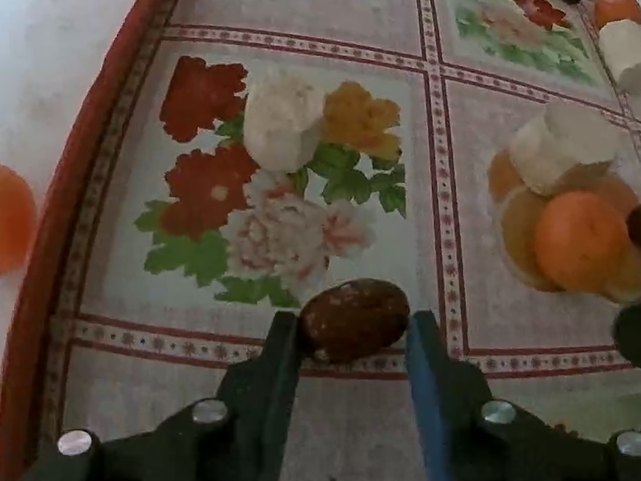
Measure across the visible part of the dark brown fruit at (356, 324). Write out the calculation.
True size ≈ 2.0 cm
Opposite edges: (341, 284), (367, 354)
Size in the image = √((367 − 341)² + (354 − 284)²) = 75 px
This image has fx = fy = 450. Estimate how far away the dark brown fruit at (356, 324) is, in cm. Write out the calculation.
Distance = focal length × true size ÷ size in the image = 450 × 2.0 ÷ 75 = 12.0 cm
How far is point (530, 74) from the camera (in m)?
0.203
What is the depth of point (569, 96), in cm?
20.4
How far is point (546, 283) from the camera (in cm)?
15.3
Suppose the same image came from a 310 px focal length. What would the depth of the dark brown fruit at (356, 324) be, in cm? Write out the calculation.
Distance = focal length × true size ÷ size in the image = 310 × 2.0 ÷ 75 = 8.3 cm
